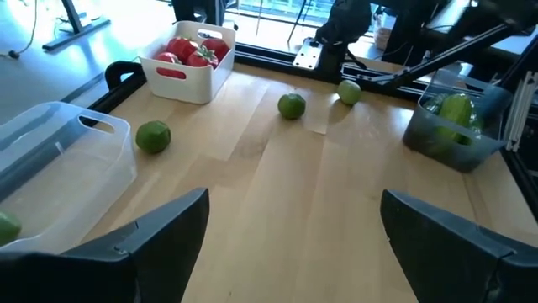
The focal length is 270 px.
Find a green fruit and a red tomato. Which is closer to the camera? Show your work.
Green fruit: at (154, 137), depth ≈ 41.5 cm
Red tomato: at (215, 45), depth ≈ 58.6 cm
Compare the depths: 41.5 < 58.6
Closer to the camera: green fruit
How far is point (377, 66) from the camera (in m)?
0.701
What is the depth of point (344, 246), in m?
0.347
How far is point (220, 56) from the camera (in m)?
0.583
